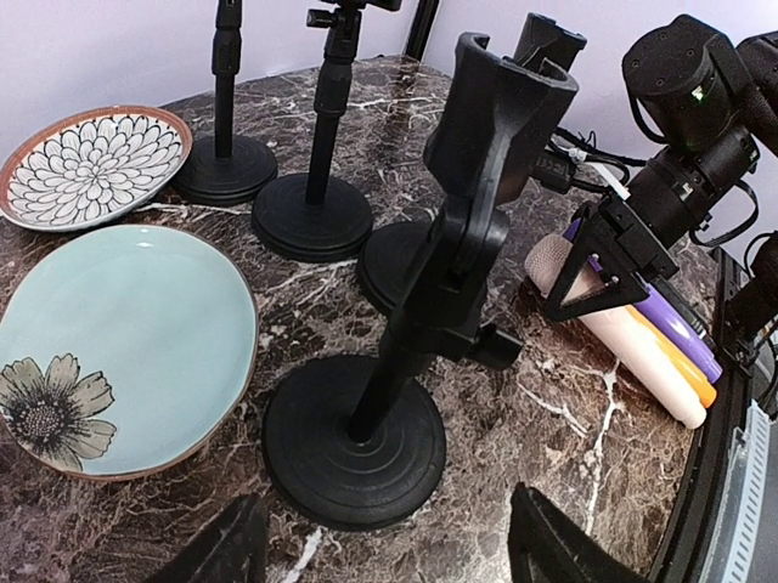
(1) If you cut the picture in two and binned the half with the purple microphone, which half, left or right, did you bin?
Solution: Right
(2) If you kept only the pixel columns with index above width / 2, would the purple microphone still be visible?
Solution: Yes
(3) After mirroring the image left-to-right, is the flower-patterned plate at pixel [128, 330] on the left or right side?
Solution: Right
(4) To get the flower-patterned plate at pixel [128, 330] out of the picture by the longest sideways route, do I slide it left or right?
Solution: Right
